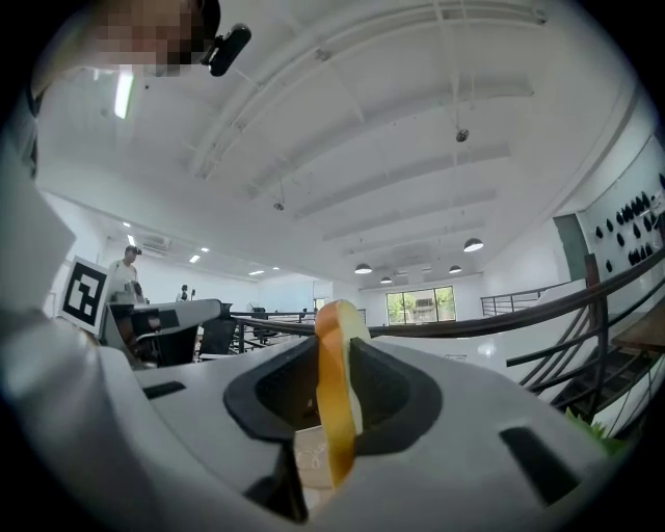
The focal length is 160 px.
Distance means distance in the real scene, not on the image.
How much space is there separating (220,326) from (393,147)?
371.5 cm

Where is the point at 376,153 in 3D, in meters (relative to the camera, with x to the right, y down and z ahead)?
(0.816, -2.017, 2.520)

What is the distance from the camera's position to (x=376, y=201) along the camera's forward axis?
381.5 cm

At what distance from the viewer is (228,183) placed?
2.877 metres

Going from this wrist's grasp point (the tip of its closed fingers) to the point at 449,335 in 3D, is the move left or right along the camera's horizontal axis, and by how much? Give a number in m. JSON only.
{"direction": "right", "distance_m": 0.579}

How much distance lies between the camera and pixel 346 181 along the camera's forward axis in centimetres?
327.6

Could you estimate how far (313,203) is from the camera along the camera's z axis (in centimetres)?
403.6

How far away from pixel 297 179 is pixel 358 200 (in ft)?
5.197

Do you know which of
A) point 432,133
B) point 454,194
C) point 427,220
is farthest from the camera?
point 427,220

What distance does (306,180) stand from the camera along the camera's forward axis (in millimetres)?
3212

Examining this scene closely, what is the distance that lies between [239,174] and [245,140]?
2.788 ft

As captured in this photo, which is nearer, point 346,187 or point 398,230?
point 346,187

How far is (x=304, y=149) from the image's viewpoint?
94.87 inches

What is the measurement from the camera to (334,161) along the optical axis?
274.5 centimetres

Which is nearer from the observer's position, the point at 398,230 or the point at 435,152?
the point at 435,152

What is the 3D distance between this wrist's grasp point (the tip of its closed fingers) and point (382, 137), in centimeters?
312.0

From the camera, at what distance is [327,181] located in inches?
128.54

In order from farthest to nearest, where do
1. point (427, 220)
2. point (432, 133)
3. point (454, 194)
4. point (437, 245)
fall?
point (437, 245) > point (427, 220) > point (454, 194) > point (432, 133)

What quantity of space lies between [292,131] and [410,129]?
1.926 metres

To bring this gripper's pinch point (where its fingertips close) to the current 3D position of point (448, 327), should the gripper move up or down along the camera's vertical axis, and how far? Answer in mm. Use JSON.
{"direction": "down", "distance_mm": 272}

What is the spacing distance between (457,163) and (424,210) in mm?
1621

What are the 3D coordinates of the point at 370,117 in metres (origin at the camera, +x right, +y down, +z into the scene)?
(0.575, -2.192, 1.858)

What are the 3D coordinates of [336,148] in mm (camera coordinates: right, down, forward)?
(61, -1972, 2372)

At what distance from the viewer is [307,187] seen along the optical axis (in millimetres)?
3438

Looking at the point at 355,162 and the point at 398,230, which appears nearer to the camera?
the point at 355,162

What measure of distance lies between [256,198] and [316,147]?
1930mm

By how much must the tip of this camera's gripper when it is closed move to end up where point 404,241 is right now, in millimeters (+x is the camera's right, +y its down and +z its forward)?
(2571, -780, 5174)
